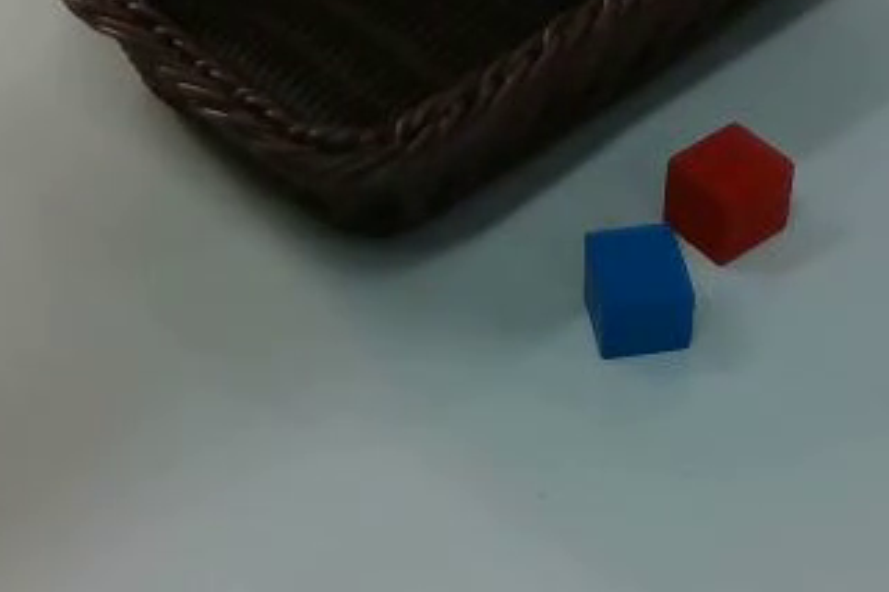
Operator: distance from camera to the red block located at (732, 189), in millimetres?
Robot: Roughly 535 mm from the viewpoint.
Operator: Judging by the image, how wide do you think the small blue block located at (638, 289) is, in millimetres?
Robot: 33 mm wide.
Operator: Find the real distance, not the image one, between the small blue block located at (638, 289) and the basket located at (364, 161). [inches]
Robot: About 3.6 in, straight-line.
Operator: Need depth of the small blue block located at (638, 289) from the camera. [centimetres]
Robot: Looks like 51.0 cm.
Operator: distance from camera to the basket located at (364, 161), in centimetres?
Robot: Depth: 49.3 cm.
